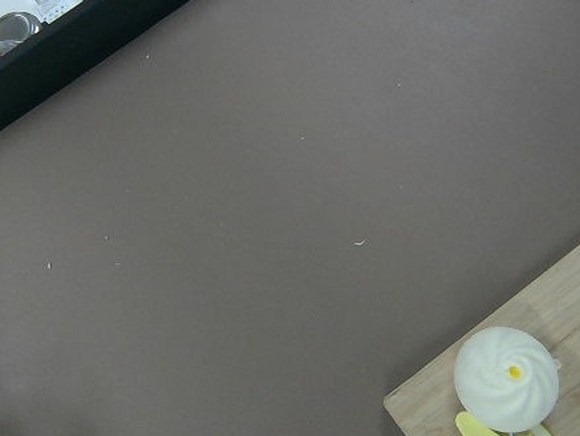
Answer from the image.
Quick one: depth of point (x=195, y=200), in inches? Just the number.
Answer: 18.3
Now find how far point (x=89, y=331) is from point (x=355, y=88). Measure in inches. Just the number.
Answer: 10.5
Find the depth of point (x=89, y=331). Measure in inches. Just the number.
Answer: 17.5
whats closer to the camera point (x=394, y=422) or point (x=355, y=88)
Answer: point (x=394, y=422)
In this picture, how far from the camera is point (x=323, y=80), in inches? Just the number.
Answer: 19.0
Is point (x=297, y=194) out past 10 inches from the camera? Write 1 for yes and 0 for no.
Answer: 1
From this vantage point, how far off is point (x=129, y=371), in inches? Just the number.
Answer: 17.0
